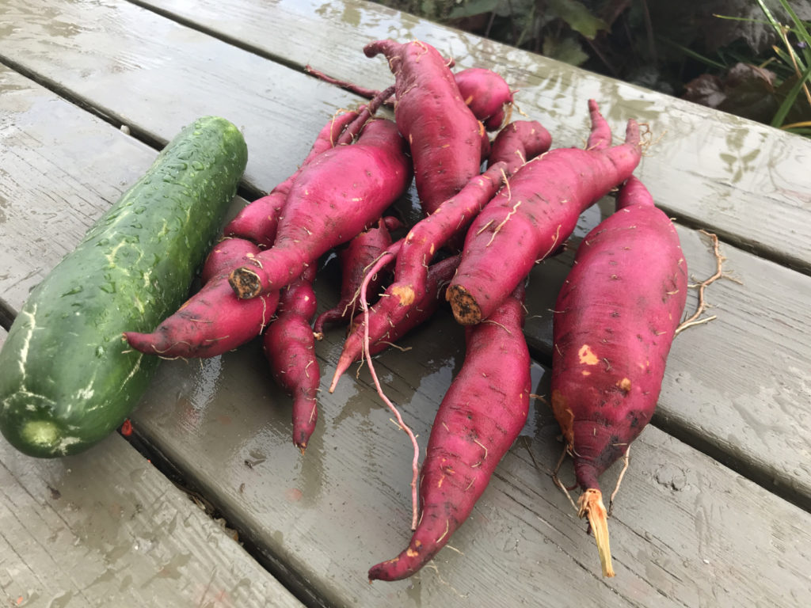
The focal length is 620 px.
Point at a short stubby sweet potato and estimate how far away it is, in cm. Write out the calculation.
Position in the image: (331, 206)
Opposite edges: (240, 297), (399, 134)
Size in pixels = √((399 - 240)² + (297 - 134)²) = 228 px
Actual size ≈ 13.0 cm
Distance = focal length × actual size / size in pixels = 620 × 13.0 / 228 = 35.4 cm
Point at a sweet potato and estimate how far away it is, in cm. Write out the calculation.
Position in the image: (613, 339)
Opposite edges: (603, 572), (639, 183)
Size in pixels = √((639 - 603)² + (572 - 183)²) = 391 px
Actual size ≈ 19.2 cm
Distance = focal length × actual size / size in pixels = 620 × 19.2 / 391 = 30.4 cm
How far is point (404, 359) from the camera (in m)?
0.35
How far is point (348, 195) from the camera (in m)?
0.36
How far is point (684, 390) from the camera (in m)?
0.34
